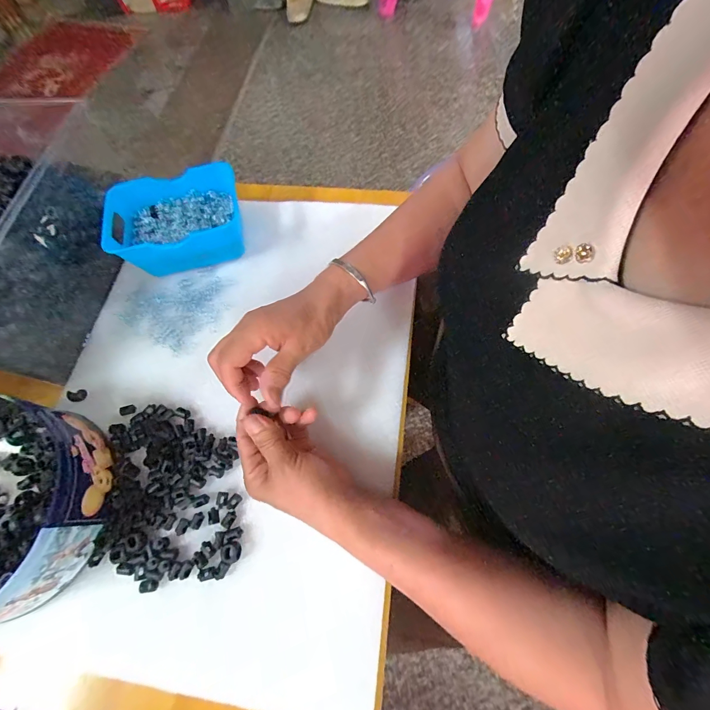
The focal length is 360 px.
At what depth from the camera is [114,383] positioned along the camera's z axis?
1.289 feet

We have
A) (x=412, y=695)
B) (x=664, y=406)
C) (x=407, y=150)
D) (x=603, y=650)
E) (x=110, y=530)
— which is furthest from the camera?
(x=407, y=150)

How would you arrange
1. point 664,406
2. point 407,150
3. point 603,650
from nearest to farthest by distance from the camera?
point 664,406, point 603,650, point 407,150

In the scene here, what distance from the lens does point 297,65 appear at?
4.644 ft

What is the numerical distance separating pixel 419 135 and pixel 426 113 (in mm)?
110

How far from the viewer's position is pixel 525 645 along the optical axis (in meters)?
0.237

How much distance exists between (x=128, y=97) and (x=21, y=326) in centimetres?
124.1

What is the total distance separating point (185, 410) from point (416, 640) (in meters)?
0.351

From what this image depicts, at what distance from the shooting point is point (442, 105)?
4.243 ft

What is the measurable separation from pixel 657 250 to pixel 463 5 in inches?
77.09

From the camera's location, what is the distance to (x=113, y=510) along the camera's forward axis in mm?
334

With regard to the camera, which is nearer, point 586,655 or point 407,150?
point 586,655

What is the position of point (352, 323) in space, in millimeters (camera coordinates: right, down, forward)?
(-3, -35, 397)

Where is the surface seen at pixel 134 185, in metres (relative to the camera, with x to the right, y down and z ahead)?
(-0.259, -0.199, 0.418)

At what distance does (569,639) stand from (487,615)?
4.9cm

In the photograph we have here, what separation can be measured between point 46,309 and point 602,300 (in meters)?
0.497

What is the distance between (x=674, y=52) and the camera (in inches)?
5.63

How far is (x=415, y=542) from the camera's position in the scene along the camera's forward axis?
27.0 cm

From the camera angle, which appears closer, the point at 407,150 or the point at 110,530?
the point at 110,530

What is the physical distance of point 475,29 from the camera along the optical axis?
4.689 feet

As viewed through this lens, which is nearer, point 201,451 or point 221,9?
point 201,451

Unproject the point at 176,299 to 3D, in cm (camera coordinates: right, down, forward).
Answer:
(-21.2, -6.6, 42.1)

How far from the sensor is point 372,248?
357 mm
